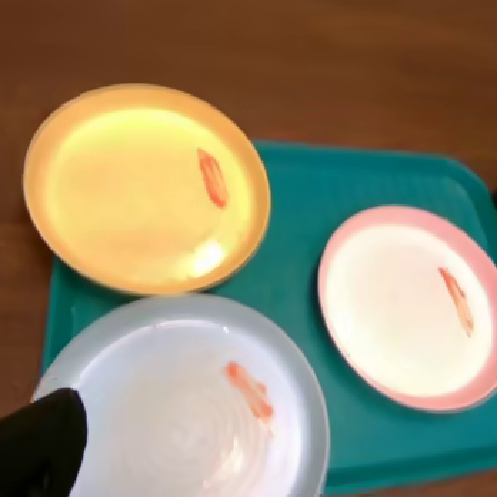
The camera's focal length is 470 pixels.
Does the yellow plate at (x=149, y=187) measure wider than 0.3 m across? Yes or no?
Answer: No.
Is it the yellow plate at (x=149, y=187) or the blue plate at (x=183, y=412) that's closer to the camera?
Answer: The blue plate.
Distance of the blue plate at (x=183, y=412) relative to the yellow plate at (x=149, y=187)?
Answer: Approx. 0.182 m.
